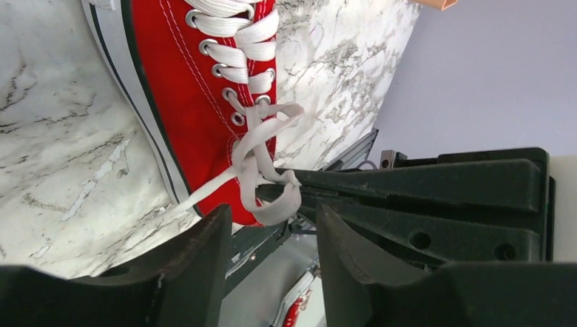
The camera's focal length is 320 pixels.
camera depth of the point at (268, 12): 15.8 centimeters.
the point at (12, 44) range from camera: 12.2 centimeters.
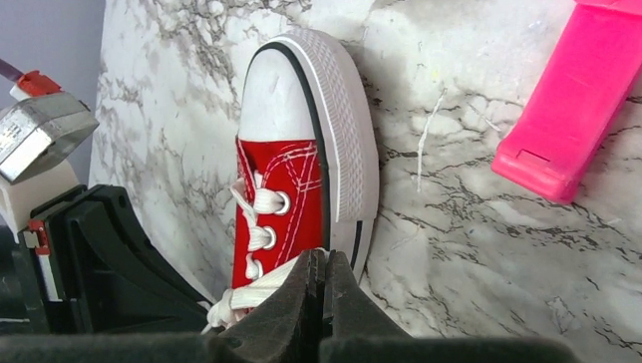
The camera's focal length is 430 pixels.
camera depth of the point at (424, 285): 17.9 centimeters.
the point at (426, 248) range from camera: 17.9 centimeters.
